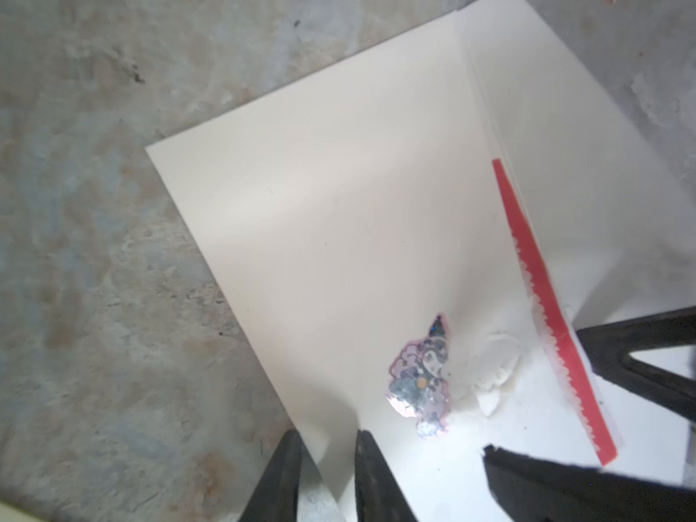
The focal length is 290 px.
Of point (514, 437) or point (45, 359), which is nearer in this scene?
point (45, 359)

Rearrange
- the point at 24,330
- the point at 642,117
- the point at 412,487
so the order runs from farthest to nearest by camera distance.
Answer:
the point at 642,117 > the point at 412,487 > the point at 24,330

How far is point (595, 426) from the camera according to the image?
0.417ft

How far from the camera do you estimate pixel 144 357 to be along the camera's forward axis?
0.081m

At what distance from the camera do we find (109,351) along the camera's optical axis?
0.257ft

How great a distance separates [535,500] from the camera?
0.074 metres

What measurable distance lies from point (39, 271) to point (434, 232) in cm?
12.1

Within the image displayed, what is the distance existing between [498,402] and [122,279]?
5.40 inches

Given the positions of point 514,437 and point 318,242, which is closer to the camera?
point 318,242

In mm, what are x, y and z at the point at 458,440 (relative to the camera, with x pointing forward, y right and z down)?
(112, 42, 65)

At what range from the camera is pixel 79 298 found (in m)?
0.076

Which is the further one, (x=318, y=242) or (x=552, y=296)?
(x=552, y=296)

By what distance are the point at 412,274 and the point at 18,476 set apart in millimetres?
130

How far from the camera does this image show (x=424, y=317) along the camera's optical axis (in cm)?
10.7

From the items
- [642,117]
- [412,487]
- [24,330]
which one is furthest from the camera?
[642,117]

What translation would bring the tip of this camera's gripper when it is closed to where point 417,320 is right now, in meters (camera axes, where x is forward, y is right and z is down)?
(0.016, 0.033, -0.036)

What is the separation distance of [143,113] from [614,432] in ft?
0.683

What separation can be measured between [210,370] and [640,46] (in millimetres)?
202

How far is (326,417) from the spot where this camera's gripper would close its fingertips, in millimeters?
9

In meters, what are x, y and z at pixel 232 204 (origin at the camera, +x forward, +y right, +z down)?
(0.088, -0.036, -0.016)

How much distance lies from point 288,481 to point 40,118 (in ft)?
0.358

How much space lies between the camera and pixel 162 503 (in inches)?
3.22

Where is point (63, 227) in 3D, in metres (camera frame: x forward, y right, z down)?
(0.075, -0.079, -0.009)

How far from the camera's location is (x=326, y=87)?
97 millimetres

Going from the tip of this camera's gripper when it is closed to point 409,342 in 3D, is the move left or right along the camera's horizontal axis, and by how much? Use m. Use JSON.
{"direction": "right", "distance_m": 0.030}

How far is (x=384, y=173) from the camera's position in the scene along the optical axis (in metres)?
0.102

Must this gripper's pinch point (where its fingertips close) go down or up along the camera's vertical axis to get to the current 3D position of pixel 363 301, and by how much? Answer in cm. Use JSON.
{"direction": "up", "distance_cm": 4.3}
